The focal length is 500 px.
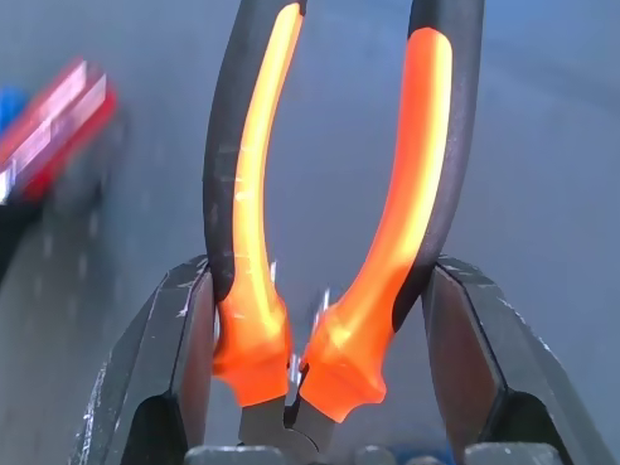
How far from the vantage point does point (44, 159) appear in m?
0.204

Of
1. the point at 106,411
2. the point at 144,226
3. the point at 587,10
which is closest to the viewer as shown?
the point at 106,411

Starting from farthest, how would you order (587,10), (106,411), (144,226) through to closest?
(144,226), (587,10), (106,411)

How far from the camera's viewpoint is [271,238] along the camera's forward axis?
0.216 meters

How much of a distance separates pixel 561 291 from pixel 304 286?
9.8 centimetres

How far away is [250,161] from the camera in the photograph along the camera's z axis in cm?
11.7

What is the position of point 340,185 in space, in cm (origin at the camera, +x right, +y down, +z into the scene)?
(1.3, -1.9, 20.4)

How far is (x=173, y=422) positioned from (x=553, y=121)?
16.0 centimetres

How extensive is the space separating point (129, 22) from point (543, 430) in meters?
0.227

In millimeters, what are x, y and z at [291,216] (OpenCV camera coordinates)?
(-8, -7, 213)

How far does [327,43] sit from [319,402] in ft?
0.453

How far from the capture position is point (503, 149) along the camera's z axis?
0.185 meters

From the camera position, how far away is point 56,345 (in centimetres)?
26.4

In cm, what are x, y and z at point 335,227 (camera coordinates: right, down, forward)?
(1.1, -0.2, 20.7)

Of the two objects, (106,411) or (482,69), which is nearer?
(106,411)

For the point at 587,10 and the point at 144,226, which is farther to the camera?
the point at 144,226

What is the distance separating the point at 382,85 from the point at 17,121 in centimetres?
15.3

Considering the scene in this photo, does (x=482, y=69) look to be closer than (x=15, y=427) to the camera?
Yes

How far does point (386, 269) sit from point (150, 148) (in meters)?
0.150

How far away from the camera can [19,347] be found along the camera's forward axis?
0.272 m

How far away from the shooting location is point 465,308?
108 mm

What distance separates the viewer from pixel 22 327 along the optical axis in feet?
0.884

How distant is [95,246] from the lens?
0.247m
